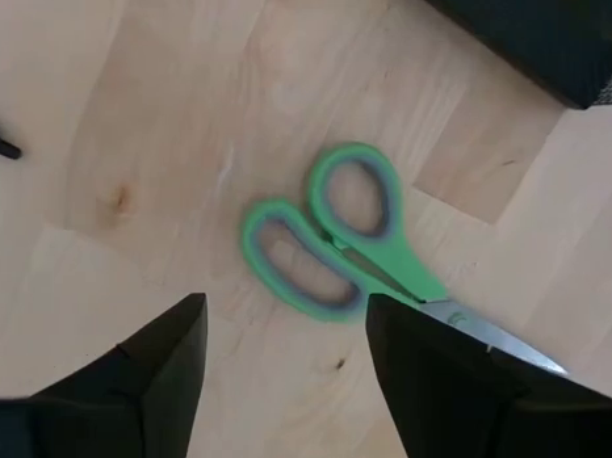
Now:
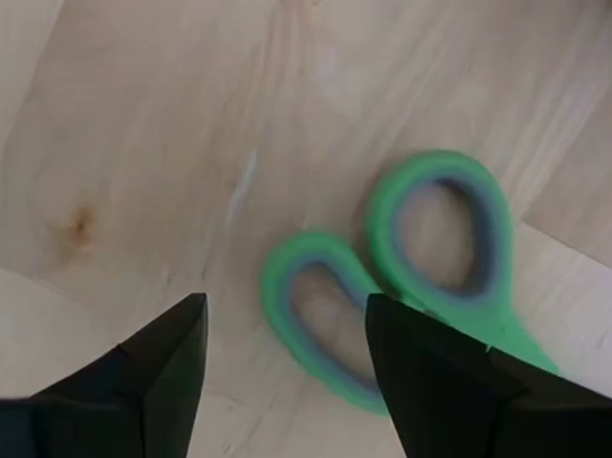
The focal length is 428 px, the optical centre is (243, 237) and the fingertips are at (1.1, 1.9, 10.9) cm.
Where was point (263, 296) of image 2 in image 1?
[242, 245]
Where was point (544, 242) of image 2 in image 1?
[428, 200]
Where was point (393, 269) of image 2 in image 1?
[327, 222]
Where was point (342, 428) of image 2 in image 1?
[303, 334]
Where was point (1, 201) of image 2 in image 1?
[69, 186]
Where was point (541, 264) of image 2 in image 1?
[427, 214]
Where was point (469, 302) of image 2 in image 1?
[377, 242]
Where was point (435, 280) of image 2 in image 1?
[356, 228]
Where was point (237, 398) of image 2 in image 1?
[227, 316]
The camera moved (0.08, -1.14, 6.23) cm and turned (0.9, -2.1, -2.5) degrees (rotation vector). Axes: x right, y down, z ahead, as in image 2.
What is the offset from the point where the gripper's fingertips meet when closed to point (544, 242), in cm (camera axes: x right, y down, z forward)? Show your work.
In image 1: (428, 200)
Lens distortion: small
Without the rotation = (428, 200) rotated by (-0.9, 2.1, 2.5) degrees = (448, 215)
Parallax in x = 448 − 544 = -96 px
Pixels from centre = 448 − 243 = 205 px
Depth = (focal length × move right − pixels from centre × move ahead) ÷ parallax = (428 × 0.08 − 205 × 6.23) ÷ (-96) = (34.24 − 1277.15) ÷ (-96) = -1242.91 ÷ (-96) = 12.9 cm
Right of the camera = (x − centre x) × depth ÷ focal length = (544 − 243) × 12.9 ÷ 428 = 9.1 cm
Down from the camera = (y − centre y) × depth ÷ focal length = (242 − 237) × 12.9 ÷ 428 = 0.2 cm
From the fingertips = (right, down, depth) − fingertips = (9.1, 0.2, 12.9) − (1.1, 1.9, 10.9) = (8.0, -1.7, 2.0) cm
Between the fingers? no
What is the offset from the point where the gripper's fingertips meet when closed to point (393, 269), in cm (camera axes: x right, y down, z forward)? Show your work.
In image 1: (327, 222)
Lens distortion: small
Without the rotation = (327, 222) rotated by (-0.9, 2.1, 2.5) degrees = (344, 233)
Parallax in x = 344 − 393 = -49 px
Pixels from centre = 344 − 243 = 101 px
Depth = (focal length × move right − pixels from centre × move ahead) ÷ parallax = (428 × 0.08 − 101 × 6.23) ÷ (-49) = (34.24 − 629.23) ÷ (-49) = -594.99 ÷ (-49) = 12.1 cm
Right of the camera = (x − centre x) × depth ÷ focal length = (393 − 243) × 12.1 ÷ 428 = 4.2 cm
Down from the camera = (y − centre y) × depth ÷ focal length = (269 − 237) × 12.1 ÷ 428 = 0.9 cm
From the fingertips = (right, down, depth) − fingertips = (4.2, 0.9, 12.1) − (1.1, 1.9, 10.9) = (3.1, -1.0, 1.2) cm
Between the fingers? maybe
